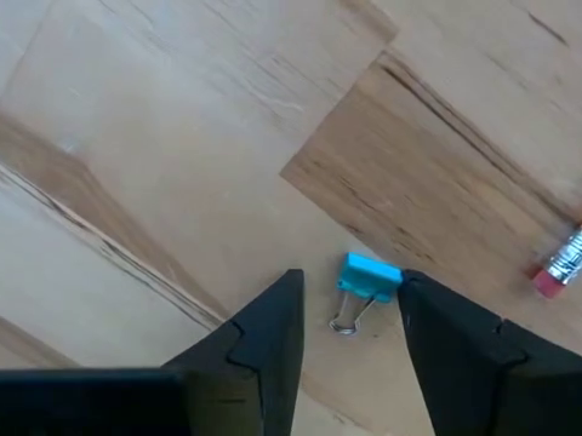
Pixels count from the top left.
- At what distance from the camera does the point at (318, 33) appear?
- 4 in
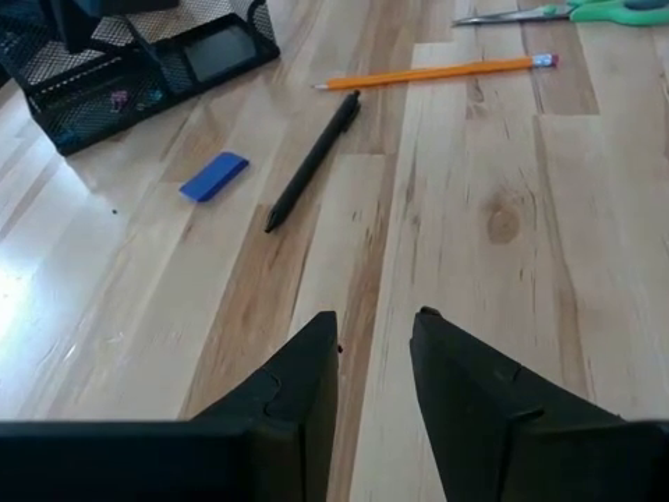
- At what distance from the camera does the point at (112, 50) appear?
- 15 in
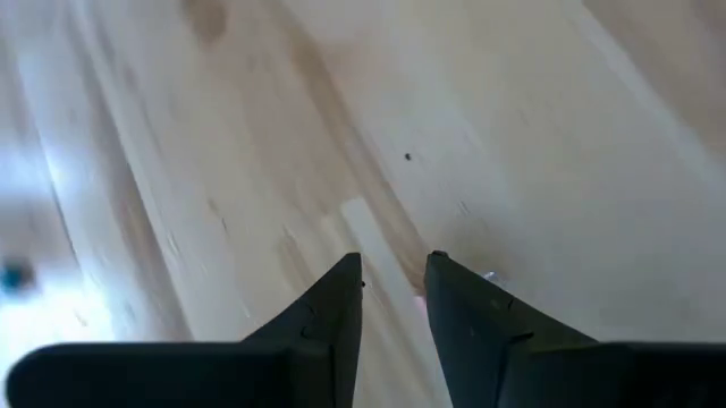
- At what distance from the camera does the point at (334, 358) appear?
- 2 in
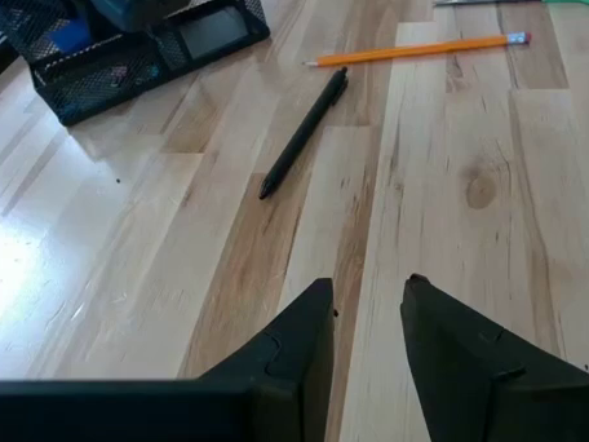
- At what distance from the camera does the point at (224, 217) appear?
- 11 in
